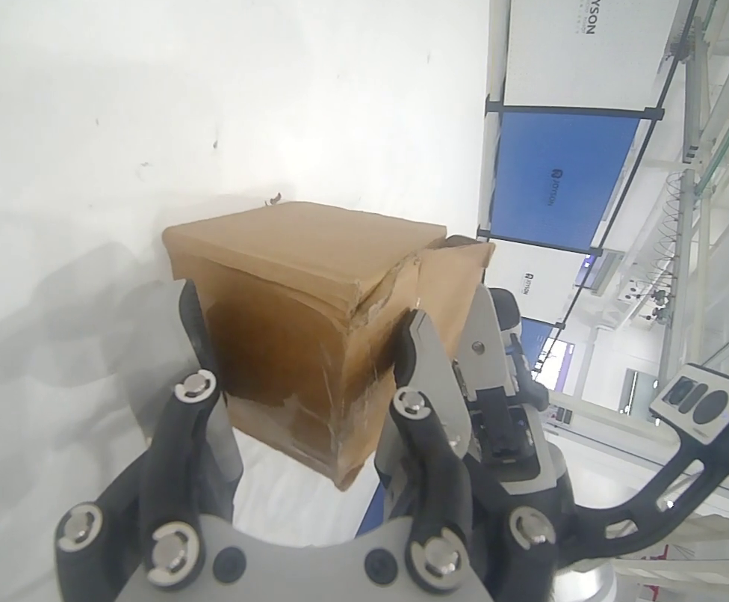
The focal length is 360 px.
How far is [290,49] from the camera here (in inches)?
6.21

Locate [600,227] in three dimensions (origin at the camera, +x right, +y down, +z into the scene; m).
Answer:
(2.108, -0.652, 3.502)

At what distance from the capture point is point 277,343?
108mm

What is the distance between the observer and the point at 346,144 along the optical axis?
0.723 ft

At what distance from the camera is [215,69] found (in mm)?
125

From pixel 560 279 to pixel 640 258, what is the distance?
8.438 feet

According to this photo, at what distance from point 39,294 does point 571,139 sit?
359.5 cm

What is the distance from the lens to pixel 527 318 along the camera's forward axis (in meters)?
4.858

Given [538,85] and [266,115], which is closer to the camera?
[266,115]

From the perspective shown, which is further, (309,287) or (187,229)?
(187,229)

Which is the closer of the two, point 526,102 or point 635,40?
point 635,40

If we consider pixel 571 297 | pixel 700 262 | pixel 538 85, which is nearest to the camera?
pixel 538 85

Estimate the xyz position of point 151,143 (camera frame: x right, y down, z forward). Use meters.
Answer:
(-0.069, -0.052, 0.109)

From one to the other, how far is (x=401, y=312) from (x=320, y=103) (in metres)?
0.127

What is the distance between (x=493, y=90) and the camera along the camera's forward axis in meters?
3.017

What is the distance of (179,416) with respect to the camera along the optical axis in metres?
0.077

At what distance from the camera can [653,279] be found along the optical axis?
5854mm

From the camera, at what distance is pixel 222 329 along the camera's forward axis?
11.6 cm

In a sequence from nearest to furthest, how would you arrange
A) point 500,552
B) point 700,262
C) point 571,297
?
point 500,552
point 571,297
point 700,262

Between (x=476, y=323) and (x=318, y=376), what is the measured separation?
8.7 cm

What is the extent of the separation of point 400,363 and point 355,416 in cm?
2.3

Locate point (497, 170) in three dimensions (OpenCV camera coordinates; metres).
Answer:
(1.217, -1.201, 3.537)

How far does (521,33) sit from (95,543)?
336.7cm
